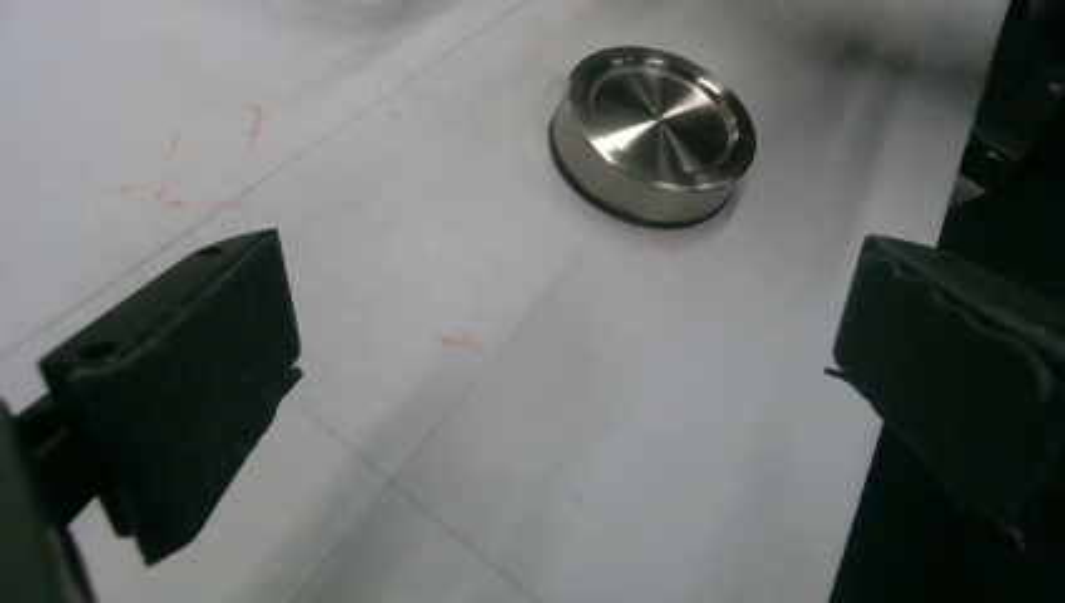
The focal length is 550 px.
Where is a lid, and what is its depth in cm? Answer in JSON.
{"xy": [654, 131], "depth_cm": 19.1}
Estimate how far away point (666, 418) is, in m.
0.158
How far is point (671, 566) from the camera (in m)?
0.137
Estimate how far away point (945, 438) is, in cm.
6.7
